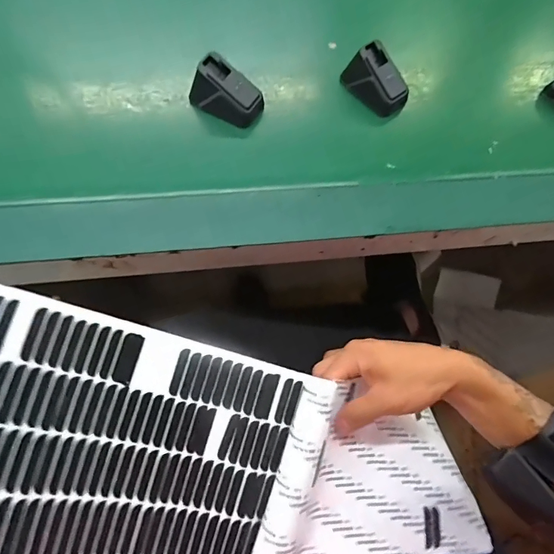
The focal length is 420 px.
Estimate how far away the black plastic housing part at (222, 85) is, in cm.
41.3
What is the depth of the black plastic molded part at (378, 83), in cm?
43.8
